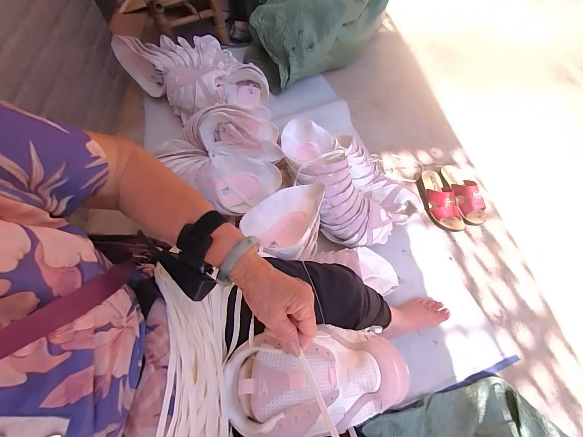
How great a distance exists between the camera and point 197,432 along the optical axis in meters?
0.301

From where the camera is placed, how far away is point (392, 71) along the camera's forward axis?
49.31 inches

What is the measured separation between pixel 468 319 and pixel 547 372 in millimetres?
215

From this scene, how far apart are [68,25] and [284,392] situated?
1.183 meters

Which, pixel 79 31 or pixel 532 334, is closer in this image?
pixel 532 334

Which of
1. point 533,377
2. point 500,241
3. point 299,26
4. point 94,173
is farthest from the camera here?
point 299,26

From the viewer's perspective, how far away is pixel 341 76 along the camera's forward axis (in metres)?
1.272

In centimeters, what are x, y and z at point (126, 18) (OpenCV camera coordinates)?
(-86.9, -105.5, 147.9)

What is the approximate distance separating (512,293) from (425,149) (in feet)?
1.813

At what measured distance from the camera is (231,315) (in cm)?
39.6

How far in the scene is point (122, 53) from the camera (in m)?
0.988

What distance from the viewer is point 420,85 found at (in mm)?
1181

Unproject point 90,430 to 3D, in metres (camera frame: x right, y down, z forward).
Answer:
(-0.138, 0.146, 0.193)

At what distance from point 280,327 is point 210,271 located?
117 mm

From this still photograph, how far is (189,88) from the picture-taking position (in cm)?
94.2

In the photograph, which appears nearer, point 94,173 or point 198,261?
point 94,173

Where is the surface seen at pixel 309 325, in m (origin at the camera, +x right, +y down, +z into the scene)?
(0.020, 0.115, 0.302)

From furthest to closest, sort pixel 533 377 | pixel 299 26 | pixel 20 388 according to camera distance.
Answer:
1. pixel 299 26
2. pixel 533 377
3. pixel 20 388

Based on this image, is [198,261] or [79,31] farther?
[79,31]

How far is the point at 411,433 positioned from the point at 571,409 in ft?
1.334

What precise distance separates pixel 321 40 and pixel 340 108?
25.4cm

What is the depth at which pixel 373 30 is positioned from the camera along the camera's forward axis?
118.4 cm

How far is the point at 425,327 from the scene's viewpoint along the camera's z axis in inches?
29.24
